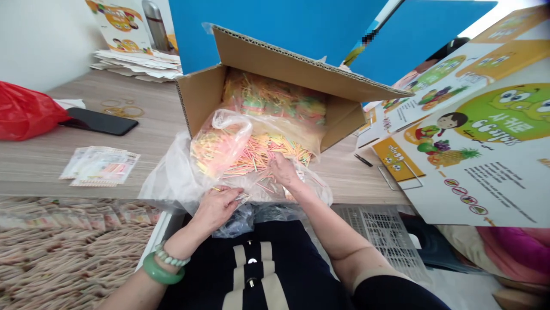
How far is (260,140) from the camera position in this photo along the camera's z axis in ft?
1.405

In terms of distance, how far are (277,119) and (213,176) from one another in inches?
9.79

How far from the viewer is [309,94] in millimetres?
493

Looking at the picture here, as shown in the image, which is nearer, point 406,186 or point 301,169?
point 301,169

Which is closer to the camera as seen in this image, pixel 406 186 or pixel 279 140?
pixel 279 140

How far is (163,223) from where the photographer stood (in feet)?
1.247

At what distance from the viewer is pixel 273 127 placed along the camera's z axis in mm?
347

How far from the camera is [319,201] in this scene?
31.2cm

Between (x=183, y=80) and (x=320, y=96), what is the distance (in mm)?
465

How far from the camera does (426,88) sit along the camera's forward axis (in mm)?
540

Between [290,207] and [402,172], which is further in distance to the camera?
[402,172]

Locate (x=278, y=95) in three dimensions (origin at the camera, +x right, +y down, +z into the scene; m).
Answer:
(0.025, -0.256, 0.441)

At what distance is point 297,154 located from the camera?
1.620 ft

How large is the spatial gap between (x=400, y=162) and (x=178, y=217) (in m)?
0.922

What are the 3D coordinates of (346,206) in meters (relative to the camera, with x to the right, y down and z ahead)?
(0.556, 0.500, 0.980)

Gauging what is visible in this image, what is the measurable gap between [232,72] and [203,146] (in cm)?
30.2

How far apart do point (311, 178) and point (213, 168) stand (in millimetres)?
317

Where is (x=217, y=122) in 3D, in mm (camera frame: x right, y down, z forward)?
(-119, -96, 298)

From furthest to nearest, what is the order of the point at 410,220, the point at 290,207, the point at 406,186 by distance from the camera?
the point at 410,220 > the point at 406,186 > the point at 290,207

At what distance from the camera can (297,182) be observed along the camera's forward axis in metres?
0.322

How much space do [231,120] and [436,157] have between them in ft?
2.441

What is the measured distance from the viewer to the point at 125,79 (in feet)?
1.601

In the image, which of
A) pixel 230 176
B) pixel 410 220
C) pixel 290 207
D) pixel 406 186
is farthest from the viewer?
pixel 410 220
